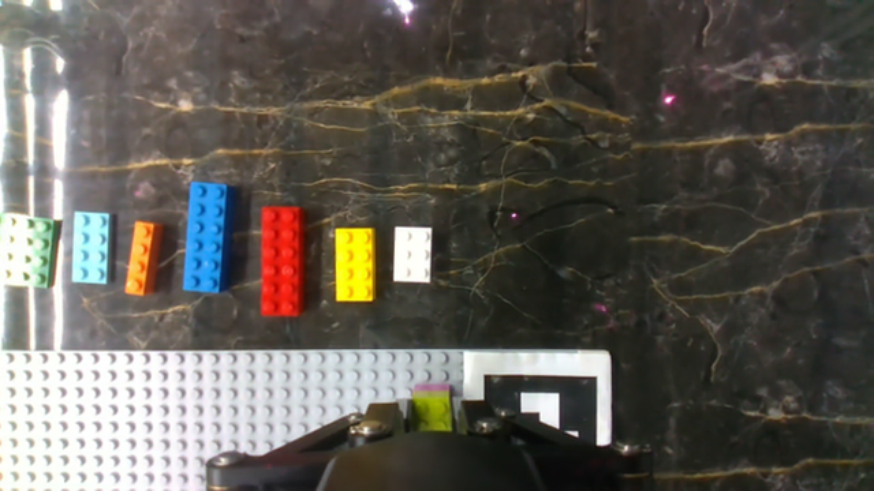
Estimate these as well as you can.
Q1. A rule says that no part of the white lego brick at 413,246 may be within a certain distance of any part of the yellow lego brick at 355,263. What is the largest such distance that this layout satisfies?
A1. about 0.3 inches

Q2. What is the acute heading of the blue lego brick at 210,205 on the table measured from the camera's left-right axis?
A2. about 84 deg

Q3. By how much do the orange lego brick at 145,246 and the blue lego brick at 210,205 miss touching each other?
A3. about 0.6 inches

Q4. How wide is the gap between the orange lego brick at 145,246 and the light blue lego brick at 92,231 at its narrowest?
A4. about 0.5 inches

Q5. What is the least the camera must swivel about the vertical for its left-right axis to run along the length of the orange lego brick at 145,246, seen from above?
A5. about 81 deg

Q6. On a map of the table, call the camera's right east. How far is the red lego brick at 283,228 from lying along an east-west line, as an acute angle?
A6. about 89 deg

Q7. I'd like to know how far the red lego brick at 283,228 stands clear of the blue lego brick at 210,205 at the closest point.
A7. about 0.5 inches

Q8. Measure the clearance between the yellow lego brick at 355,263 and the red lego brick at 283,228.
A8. about 0.6 inches

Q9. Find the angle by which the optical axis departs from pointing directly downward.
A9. about 3 deg

